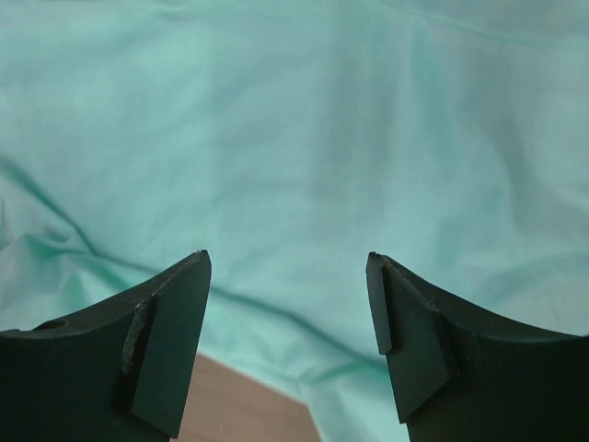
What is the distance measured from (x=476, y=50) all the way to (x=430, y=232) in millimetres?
118

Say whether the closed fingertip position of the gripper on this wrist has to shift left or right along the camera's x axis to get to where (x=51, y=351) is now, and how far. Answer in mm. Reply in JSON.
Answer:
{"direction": "left", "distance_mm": 34}

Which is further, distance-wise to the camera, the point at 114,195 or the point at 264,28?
the point at 114,195

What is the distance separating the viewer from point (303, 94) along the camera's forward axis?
0.838 ft

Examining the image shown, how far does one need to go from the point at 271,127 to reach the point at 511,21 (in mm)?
163

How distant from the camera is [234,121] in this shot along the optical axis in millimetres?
276

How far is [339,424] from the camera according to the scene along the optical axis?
30.3 centimetres

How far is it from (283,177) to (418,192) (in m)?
0.098

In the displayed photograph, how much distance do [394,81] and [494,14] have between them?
6.6cm

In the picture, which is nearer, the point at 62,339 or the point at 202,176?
the point at 62,339

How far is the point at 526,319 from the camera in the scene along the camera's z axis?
9.63 inches

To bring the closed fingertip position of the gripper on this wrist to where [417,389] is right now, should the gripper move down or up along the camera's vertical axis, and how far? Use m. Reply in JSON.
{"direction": "down", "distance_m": 0.028}

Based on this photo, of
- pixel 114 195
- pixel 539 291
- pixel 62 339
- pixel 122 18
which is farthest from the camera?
pixel 114 195

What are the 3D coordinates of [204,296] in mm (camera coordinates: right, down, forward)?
(-36, 30, 141)

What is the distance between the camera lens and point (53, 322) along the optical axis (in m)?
0.074

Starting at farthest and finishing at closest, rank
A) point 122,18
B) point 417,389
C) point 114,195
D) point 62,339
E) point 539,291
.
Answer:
point 114,195 → point 122,18 → point 539,291 → point 417,389 → point 62,339

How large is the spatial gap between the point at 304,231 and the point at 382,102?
0.109 metres

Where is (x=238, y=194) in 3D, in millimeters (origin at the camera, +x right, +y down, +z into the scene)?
(-46, -21, 291)

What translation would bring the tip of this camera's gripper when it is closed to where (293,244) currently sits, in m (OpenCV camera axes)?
(0.001, 0.001, 0.137)

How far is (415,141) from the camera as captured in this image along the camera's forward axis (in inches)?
9.47

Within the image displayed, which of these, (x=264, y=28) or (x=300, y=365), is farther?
(x=300, y=365)

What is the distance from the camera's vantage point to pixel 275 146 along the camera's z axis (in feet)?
0.889

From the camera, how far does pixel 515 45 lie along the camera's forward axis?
0.211 m

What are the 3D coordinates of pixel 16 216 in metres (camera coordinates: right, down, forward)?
(-0.303, -0.004, 0.386)

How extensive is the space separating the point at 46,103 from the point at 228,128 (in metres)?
0.194

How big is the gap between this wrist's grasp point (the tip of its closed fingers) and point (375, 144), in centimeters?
13.5

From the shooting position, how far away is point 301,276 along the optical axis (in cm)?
29.1
